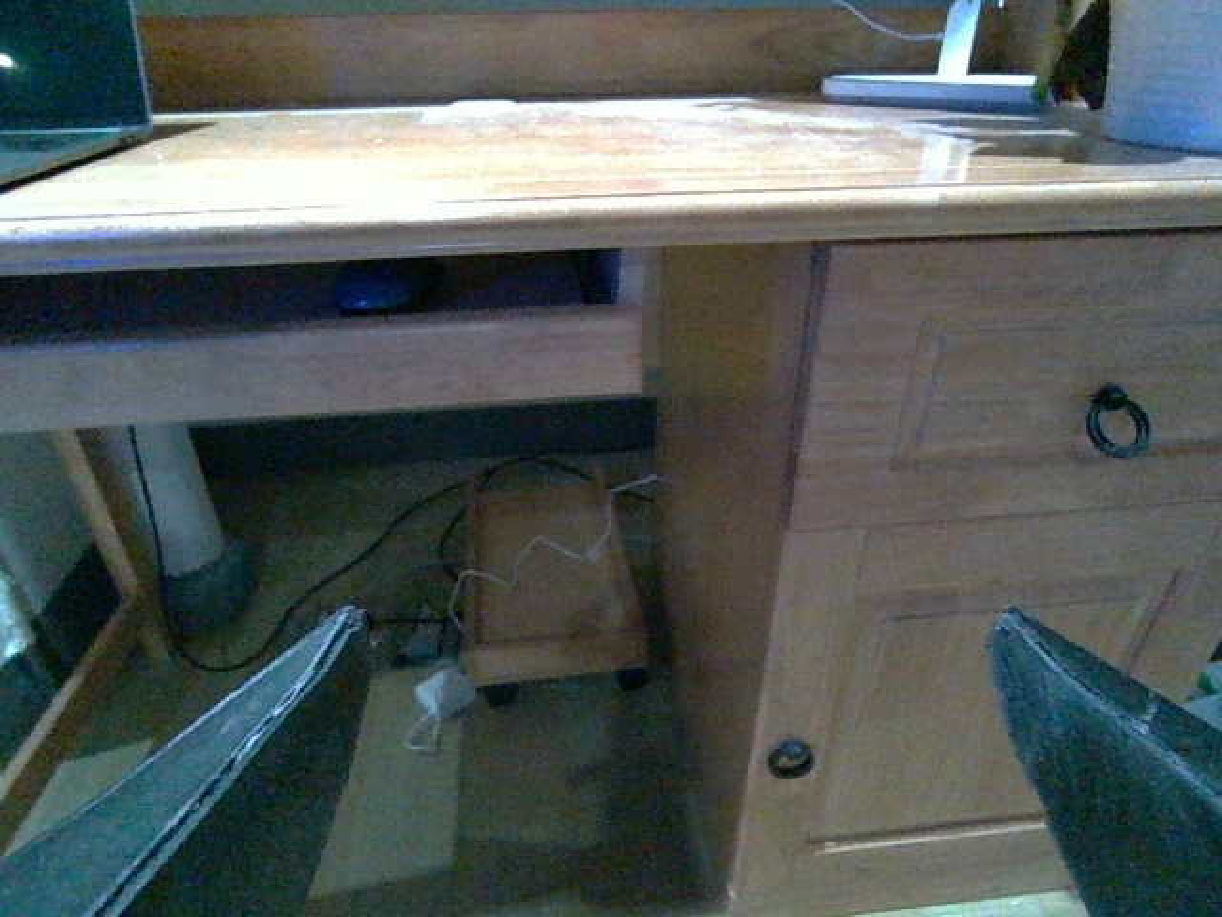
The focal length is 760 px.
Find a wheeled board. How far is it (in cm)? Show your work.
Location: (556, 595)
Opposite edges: (463, 587), (628, 566)
Span in pixels = √((628 − 463)² + (587 − 566)²) = 166 px
True span ≈ 24.3 cm
Depth = focal length × true span ÷ span in pixels = 760 × 24.3 ÷ 166 = 111.3 cm
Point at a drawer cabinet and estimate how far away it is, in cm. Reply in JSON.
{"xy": [993, 383], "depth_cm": 46.1}
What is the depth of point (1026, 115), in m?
0.642
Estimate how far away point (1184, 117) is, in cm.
46.3
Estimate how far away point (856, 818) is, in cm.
69.6
